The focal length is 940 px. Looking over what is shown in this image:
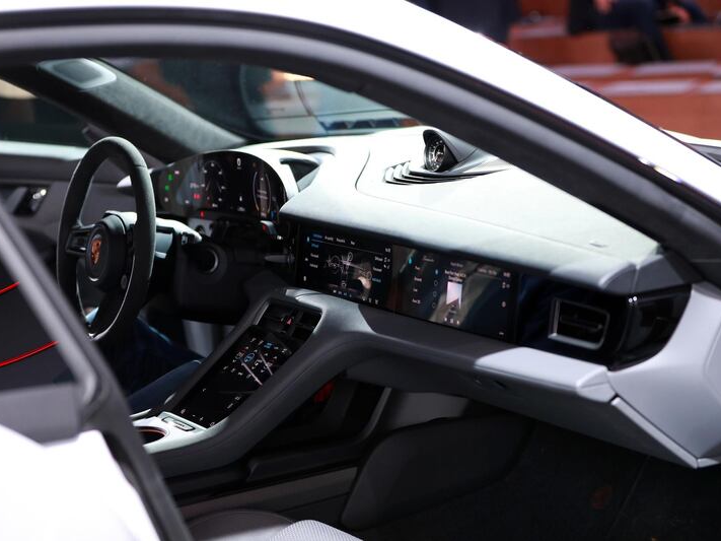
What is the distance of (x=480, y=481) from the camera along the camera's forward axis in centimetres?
195

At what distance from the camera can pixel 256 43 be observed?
0.90 meters

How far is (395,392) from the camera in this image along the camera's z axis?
188 centimetres

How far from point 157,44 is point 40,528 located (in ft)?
1.41

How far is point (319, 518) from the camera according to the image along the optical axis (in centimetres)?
180

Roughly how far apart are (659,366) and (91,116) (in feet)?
5.07

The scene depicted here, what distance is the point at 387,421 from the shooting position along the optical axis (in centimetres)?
188

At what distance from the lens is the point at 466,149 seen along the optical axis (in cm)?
173

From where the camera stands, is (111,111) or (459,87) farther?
(111,111)

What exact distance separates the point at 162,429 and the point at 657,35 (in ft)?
21.6

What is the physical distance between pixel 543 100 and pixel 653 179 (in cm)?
17

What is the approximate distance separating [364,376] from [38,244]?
132 cm

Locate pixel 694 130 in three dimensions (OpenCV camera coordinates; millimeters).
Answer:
(2041, -856, 5799)

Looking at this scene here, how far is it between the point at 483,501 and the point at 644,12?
6.18 metres

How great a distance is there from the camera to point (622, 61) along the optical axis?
24.5 feet

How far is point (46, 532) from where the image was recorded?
0.70 m

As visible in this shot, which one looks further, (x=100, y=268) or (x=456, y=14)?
(x=456, y=14)

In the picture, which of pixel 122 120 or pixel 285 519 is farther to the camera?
pixel 122 120

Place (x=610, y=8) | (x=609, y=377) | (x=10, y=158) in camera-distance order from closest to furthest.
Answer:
(x=609, y=377)
(x=10, y=158)
(x=610, y=8)

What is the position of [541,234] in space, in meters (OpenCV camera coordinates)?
(0.26, -0.05, 1.38)

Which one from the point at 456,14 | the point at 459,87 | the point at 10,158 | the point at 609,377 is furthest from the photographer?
the point at 456,14

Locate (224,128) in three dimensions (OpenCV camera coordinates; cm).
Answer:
(-34, -36, 236)

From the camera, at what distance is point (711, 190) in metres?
1.13
